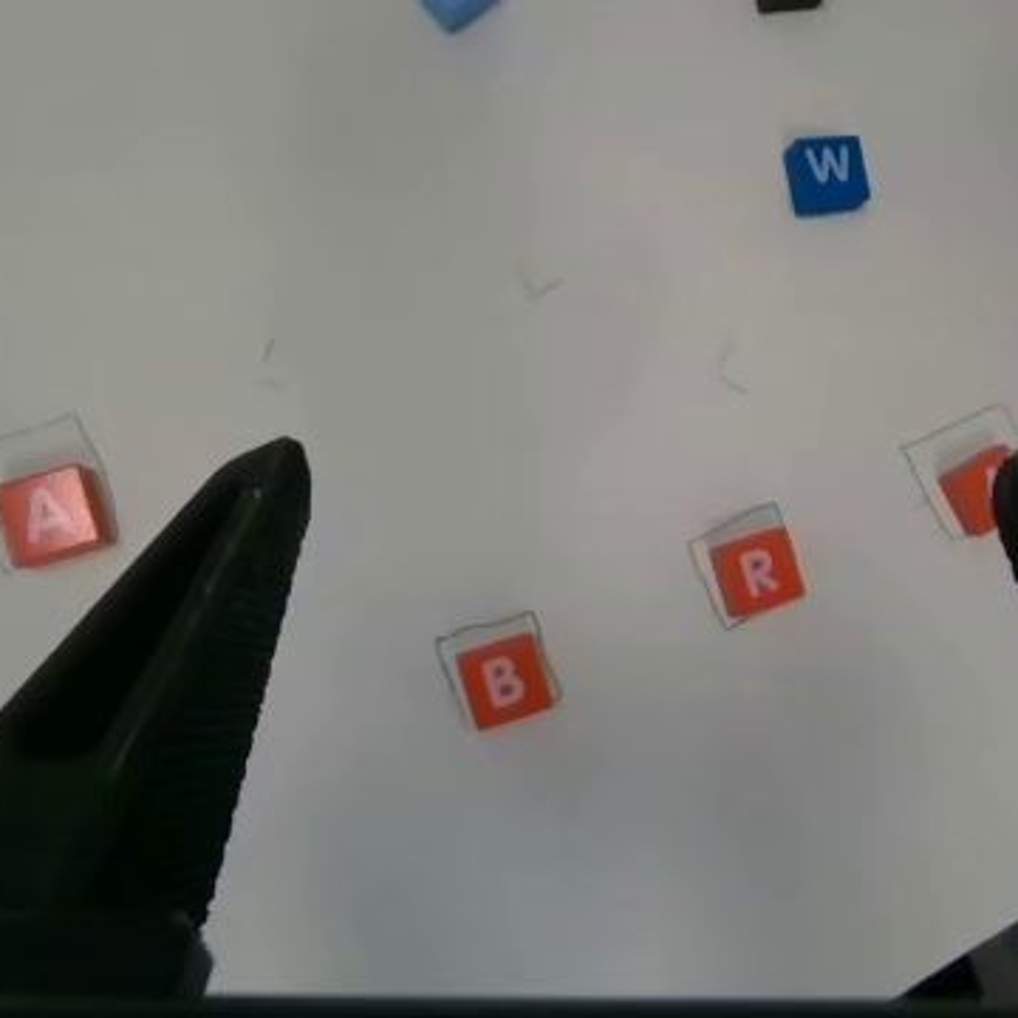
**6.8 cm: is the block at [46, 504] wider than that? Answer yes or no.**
no

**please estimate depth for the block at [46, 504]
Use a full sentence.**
The distance from the camera to the block at [46, 504] is 31.5 cm.

